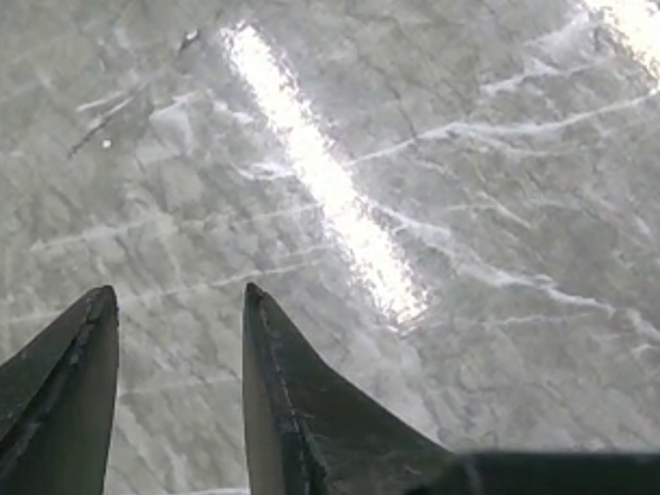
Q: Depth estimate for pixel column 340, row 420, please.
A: 9 cm
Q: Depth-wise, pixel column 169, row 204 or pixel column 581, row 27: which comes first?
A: Pixel column 581, row 27
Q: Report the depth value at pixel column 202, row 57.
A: 31 cm
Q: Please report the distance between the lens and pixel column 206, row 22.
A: 31 cm
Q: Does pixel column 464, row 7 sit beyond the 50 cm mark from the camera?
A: No
